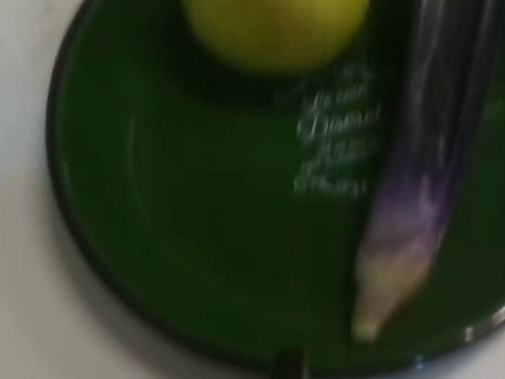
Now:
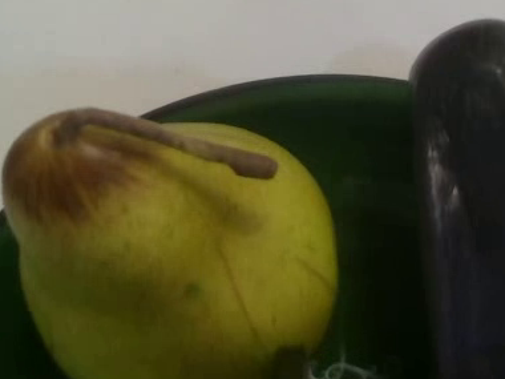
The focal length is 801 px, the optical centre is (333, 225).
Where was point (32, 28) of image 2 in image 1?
out of view
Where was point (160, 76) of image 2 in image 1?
out of view
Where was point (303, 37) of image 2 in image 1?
out of view
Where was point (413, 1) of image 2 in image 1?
out of view
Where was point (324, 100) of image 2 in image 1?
out of view
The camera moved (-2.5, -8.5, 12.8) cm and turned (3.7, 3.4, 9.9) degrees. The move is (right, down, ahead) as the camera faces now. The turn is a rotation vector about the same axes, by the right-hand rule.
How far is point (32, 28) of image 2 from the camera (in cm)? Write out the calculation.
In image 1: out of view, so can't triangulate
Depth by eye ≈ 29.2 cm
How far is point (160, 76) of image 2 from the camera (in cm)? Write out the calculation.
In image 1: out of view, so can't triangulate
Depth by eye ≈ 28.2 cm
